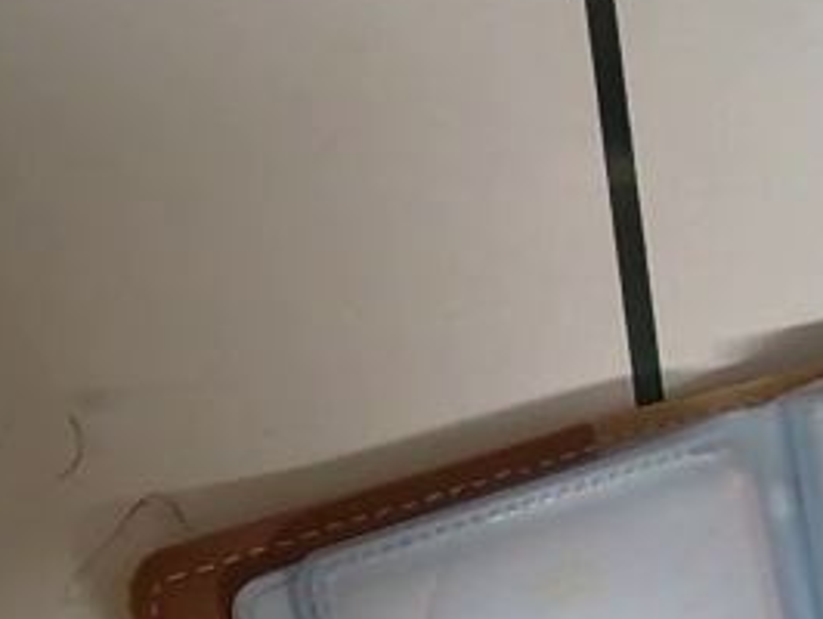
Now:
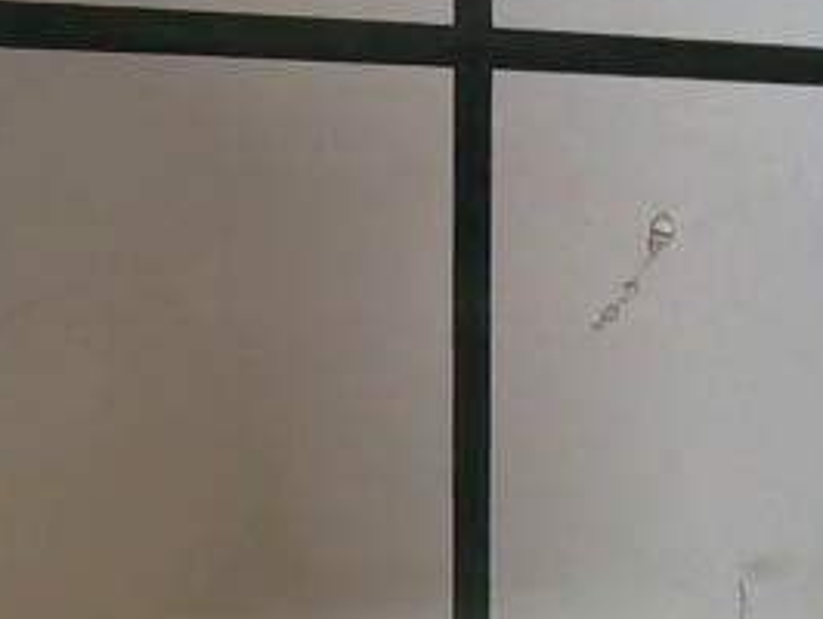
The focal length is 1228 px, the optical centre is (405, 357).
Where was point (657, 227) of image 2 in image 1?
out of view
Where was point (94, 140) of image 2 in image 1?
out of view
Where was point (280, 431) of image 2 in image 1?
out of view
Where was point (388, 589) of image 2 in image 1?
out of view
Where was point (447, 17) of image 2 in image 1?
out of view
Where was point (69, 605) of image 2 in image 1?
out of view
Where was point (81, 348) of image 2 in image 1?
out of view
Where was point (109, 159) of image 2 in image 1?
out of view
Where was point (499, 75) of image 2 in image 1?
out of view
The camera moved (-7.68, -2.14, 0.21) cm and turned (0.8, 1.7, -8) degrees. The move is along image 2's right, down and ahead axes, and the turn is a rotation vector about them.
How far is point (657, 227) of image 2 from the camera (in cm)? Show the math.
Match in image 1: out of view, so can't triangulate
Estimated depth: about 12.4 cm
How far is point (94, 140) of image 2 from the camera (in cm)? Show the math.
Match in image 1: out of view, so can't triangulate
Estimated depth: about 10.7 cm
